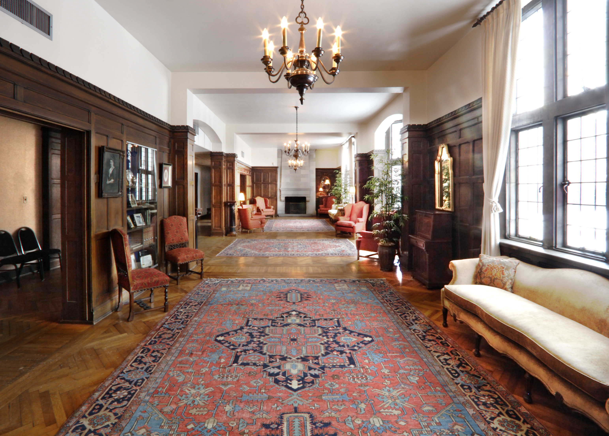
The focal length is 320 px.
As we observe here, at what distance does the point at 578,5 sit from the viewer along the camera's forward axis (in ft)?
9.67

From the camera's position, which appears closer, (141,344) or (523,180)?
(141,344)

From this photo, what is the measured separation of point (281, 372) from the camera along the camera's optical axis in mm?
2572

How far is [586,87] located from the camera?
283cm

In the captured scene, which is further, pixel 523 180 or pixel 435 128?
pixel 435 128

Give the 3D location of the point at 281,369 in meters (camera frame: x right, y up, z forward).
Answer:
(-0.18, -1.23, 2.62)

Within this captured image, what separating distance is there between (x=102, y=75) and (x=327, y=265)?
4.64 m

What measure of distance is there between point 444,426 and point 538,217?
2.62 meters

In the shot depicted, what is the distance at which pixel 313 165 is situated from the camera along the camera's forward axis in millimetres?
17359

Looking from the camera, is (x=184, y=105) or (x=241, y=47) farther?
(x=184, y=105)

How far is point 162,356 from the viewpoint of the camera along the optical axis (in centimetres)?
283

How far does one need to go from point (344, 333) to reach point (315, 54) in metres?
2.63

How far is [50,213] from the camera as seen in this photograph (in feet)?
19.4

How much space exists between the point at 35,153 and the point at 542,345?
7518 mm

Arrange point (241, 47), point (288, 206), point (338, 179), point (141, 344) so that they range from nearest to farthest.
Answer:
point (141, 344), point (241, 47), point (338, 179), point (288, 206)

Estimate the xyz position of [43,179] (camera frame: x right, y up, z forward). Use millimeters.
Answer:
(-4711, 697, 5812)

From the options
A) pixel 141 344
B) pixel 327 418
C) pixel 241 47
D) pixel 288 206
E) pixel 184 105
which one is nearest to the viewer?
pixel 327 418

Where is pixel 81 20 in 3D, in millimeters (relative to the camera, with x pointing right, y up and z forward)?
(-2356, 2089, 3404)

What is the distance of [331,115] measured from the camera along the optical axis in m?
9.68

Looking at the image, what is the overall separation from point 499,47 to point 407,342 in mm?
3376

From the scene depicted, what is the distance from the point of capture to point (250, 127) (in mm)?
10938

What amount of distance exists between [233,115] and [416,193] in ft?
19.8

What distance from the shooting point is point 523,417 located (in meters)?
2.07
